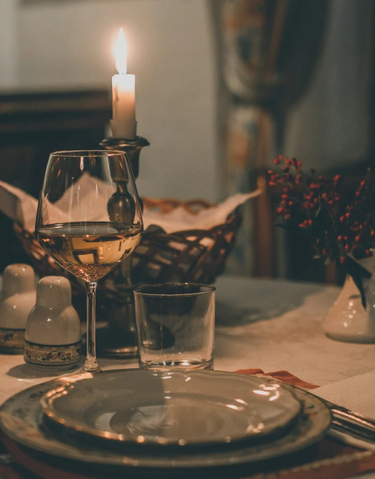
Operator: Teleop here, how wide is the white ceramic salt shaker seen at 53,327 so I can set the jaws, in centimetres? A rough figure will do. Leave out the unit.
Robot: 6
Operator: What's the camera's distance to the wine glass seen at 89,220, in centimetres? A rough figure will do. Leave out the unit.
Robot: 97
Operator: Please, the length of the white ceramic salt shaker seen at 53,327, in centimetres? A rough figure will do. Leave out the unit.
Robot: 10
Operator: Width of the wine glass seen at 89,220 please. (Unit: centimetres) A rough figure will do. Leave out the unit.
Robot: 10
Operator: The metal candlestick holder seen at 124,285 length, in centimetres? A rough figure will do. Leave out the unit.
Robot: 24
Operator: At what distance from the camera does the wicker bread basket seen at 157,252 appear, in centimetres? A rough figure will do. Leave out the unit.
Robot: 115
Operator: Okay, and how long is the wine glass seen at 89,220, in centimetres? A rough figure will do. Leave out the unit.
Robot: 21
